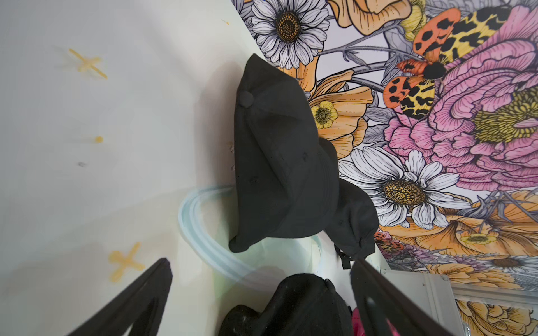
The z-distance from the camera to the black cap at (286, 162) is 167 millimeters.
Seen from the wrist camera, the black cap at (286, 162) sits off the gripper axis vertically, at 12 millimeters up.
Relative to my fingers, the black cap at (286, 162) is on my right.
